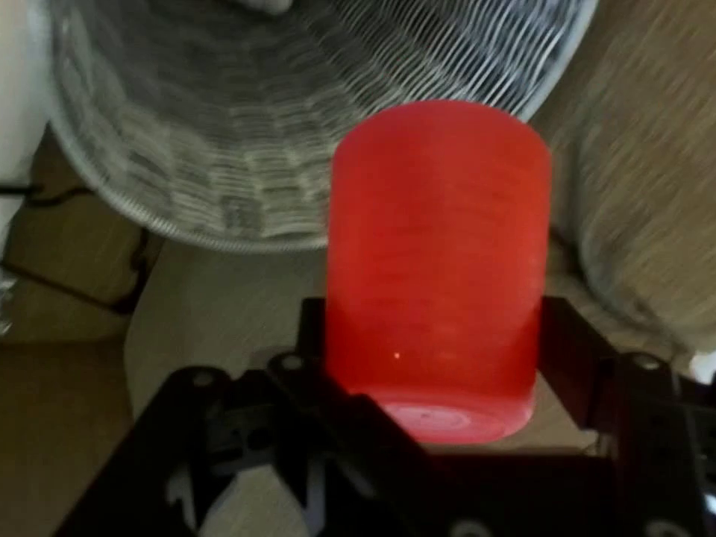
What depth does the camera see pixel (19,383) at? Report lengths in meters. 0.690 meters
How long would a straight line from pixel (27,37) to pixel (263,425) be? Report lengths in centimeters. 36.6 centimeters
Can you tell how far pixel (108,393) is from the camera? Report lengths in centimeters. 76.0 centimeters
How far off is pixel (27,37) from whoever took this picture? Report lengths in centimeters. 35.6 centimeters
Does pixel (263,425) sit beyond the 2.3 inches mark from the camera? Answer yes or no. Yes
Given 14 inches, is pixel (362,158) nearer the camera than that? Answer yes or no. Yes
